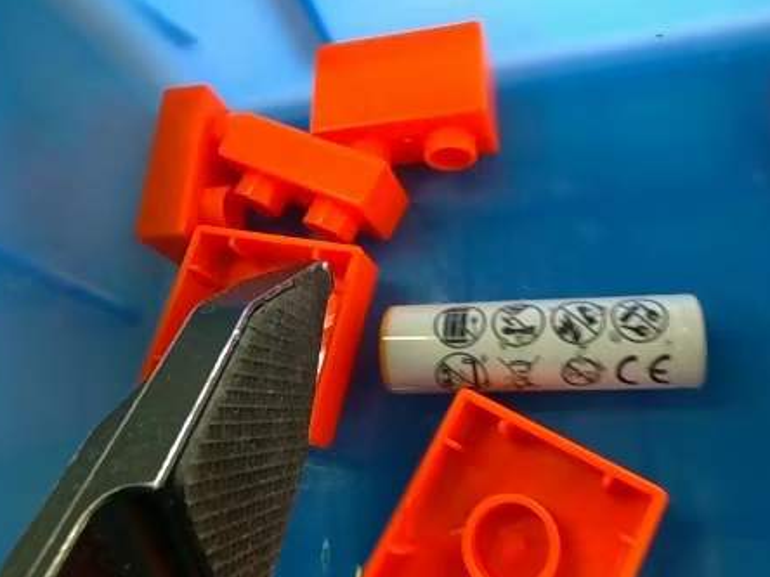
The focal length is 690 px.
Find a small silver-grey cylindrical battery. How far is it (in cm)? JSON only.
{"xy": [543, 347], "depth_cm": 11.0}
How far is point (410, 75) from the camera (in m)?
0.128
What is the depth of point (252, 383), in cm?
7.4
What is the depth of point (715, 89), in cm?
13.1
